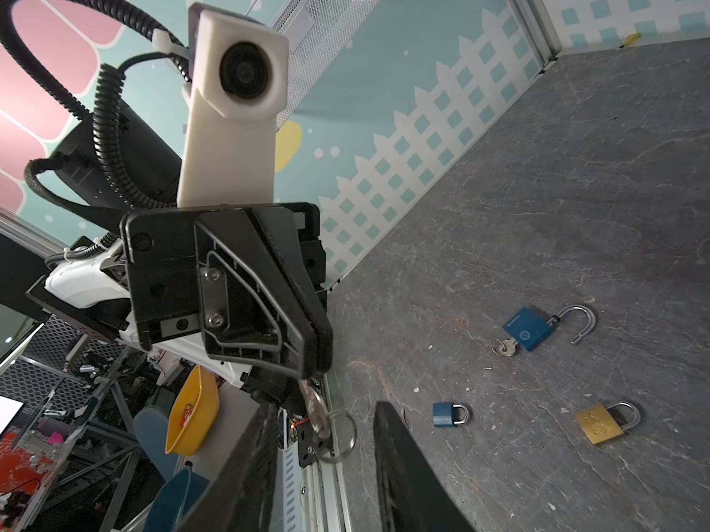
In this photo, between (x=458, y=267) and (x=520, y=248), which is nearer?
(x=520, y=248)

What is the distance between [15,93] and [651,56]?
1055 millimetres

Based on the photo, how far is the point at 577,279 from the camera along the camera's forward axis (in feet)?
1.196

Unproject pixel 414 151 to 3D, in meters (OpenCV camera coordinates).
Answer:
(0.134, -0.253, 0.709)

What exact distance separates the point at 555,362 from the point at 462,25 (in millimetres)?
620

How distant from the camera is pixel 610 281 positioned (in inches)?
13.43

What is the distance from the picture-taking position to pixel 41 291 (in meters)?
0.315

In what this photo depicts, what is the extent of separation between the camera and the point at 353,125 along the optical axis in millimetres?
651

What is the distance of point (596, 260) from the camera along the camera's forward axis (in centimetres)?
36.2

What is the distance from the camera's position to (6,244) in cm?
65.0

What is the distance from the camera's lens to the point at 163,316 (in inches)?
5.41

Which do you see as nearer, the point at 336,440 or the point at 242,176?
the point at 242,176

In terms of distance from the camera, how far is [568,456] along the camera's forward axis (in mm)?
289

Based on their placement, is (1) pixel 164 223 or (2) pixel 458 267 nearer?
(1) pixel 164 223

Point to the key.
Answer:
[316, 408]

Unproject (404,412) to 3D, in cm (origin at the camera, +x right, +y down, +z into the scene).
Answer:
(6.4, 18.5, 42.0)

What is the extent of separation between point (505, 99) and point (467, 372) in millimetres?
606

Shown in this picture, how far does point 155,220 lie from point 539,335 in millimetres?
375
